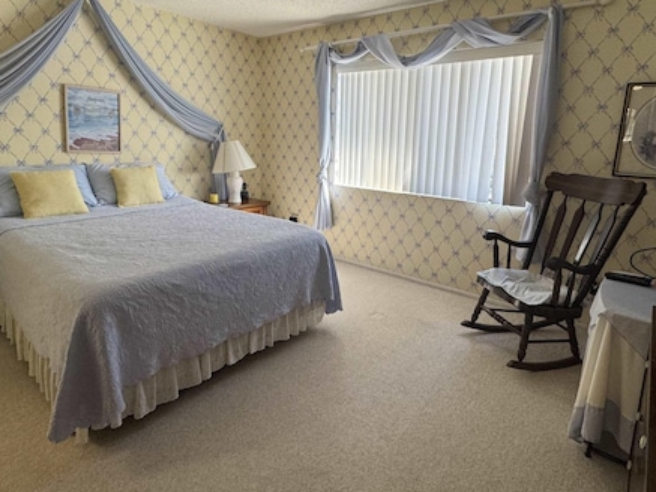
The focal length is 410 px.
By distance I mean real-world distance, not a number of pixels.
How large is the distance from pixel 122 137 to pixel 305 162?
185 centimetres

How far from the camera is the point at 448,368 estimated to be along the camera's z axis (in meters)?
2.53

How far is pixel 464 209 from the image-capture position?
346cm

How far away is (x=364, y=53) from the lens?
3.64 metres

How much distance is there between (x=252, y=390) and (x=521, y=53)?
290 centimetres

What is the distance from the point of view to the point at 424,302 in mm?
3441

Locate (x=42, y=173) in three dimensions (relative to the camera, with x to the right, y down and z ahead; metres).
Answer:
(-2.11, -0.55, 2.98)

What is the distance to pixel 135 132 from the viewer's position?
3710 millimetres

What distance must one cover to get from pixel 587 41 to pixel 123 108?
3705mm

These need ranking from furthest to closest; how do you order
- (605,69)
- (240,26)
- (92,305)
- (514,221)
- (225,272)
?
(240,26) → (514,221) → (605,69) → (225,272) → (92,305)

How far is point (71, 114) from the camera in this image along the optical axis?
3.28 metres

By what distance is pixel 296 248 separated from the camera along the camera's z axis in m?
2.52

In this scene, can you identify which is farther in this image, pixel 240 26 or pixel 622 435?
pixel 240 26

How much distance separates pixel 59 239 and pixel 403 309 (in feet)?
7.85

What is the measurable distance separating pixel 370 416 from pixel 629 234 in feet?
6.81

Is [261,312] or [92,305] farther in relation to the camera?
[261,312]

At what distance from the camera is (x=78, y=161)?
342 centimetres

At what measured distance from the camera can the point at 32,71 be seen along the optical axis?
2.91 m

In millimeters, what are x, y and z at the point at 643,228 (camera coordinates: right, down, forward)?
(2026, -123, 2693)

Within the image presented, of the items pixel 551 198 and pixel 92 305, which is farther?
pixel 551 198

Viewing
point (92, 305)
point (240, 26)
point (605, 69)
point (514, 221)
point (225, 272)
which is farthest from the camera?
point (240, 26)

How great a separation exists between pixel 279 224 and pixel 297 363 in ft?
2.96

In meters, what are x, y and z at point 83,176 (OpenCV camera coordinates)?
(-2.01, -0.58, 3.30)
